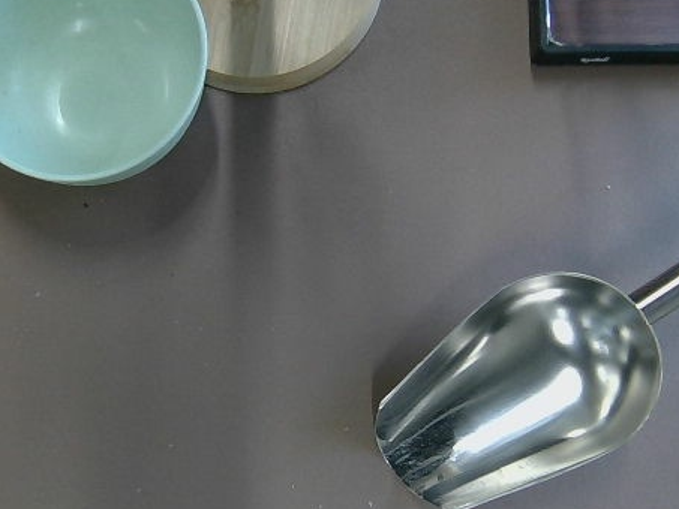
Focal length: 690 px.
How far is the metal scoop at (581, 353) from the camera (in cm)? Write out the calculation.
Physical size ≈ 9.3 cm
Endpoints: (550, 274), (619, 445)
Size in pixels = √((619 − 550)² + (445 − 274)²) = 184 px
Distance from the camera = focal length × physical size / size in pixels = 690 × 9.3 / 184 = 34.9 cm
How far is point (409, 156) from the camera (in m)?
0.397
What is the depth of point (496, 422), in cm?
35.9
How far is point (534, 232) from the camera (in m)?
0.391
